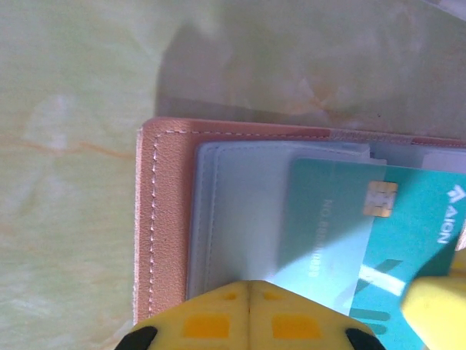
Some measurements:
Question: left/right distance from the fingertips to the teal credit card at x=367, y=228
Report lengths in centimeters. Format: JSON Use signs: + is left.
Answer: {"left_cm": -3.7}

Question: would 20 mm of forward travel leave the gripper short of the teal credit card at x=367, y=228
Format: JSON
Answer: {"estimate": false}

